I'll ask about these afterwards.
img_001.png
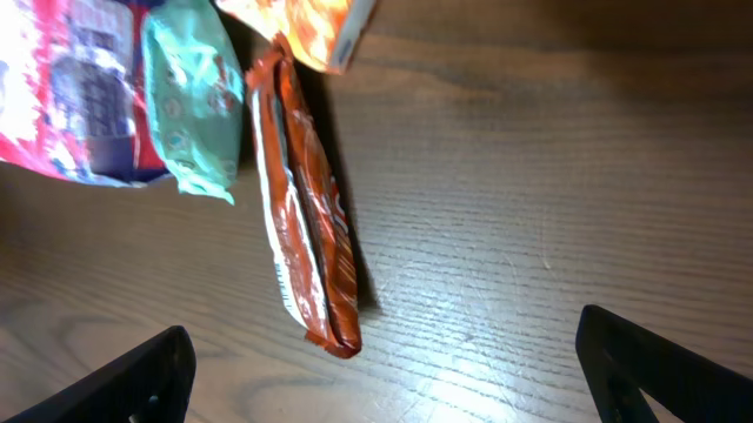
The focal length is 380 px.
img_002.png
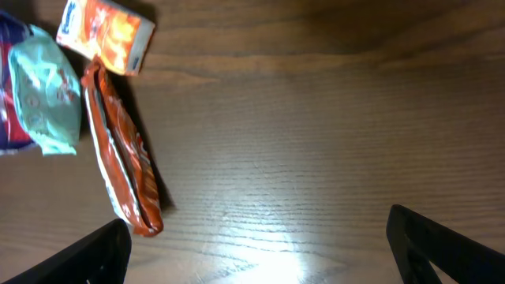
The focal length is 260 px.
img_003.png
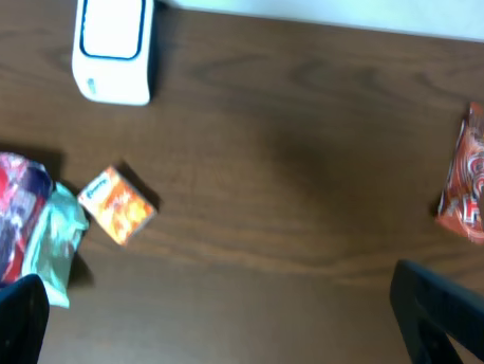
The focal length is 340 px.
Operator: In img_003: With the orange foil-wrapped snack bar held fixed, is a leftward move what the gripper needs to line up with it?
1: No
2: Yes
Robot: 1
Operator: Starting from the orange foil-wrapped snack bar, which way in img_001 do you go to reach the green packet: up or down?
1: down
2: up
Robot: 2
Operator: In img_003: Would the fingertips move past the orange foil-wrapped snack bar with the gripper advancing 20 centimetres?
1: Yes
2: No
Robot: 2
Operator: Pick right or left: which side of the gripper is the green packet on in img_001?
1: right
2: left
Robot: 2
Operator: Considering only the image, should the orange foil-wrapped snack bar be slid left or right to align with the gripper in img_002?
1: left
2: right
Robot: 2
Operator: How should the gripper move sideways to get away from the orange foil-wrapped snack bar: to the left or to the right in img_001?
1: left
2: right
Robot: 2
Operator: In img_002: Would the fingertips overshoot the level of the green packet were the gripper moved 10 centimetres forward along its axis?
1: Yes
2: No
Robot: 2
